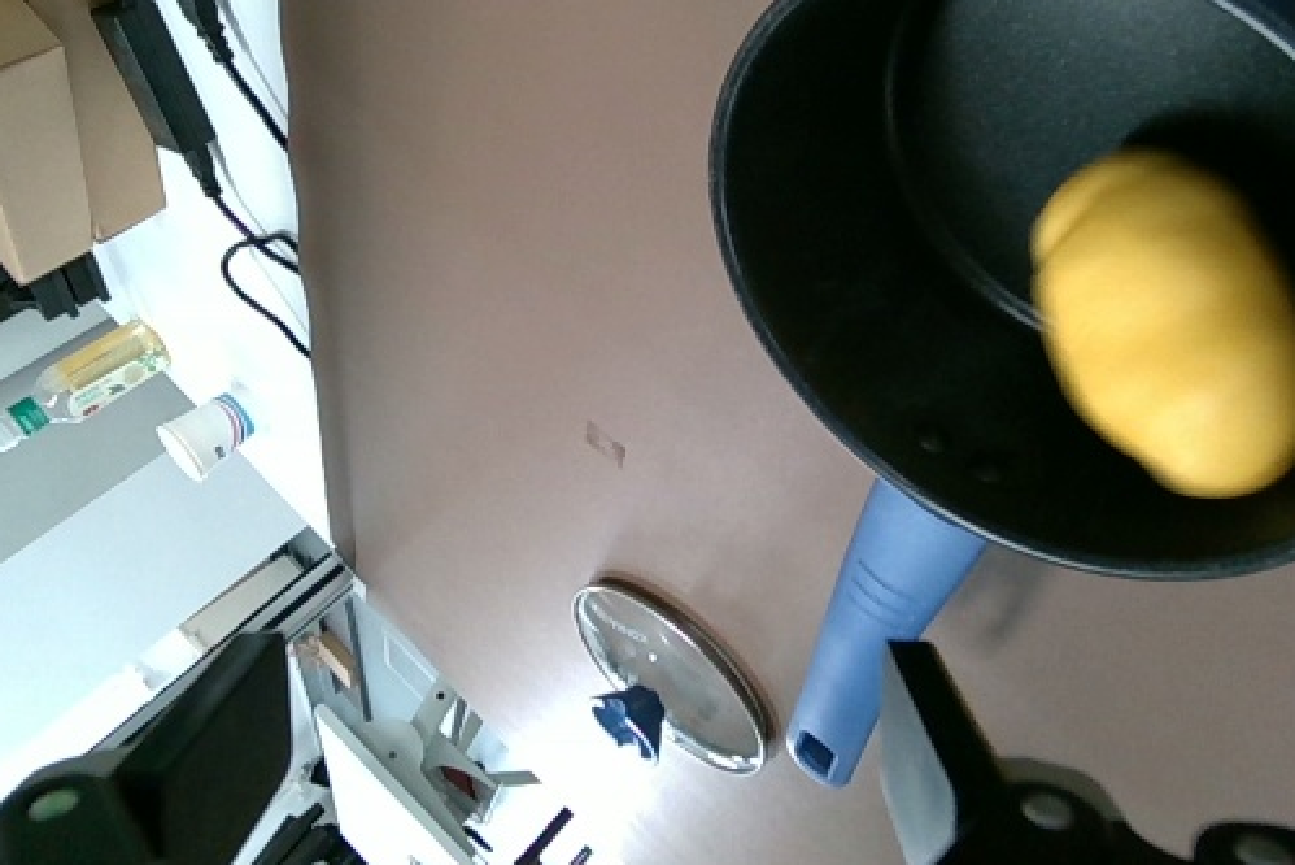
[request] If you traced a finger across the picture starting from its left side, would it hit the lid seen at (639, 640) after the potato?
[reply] no
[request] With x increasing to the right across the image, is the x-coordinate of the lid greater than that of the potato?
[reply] no
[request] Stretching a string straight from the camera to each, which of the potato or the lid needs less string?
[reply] the potato
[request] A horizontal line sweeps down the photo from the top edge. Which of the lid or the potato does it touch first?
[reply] the potato
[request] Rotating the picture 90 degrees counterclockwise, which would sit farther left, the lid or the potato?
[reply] the potato
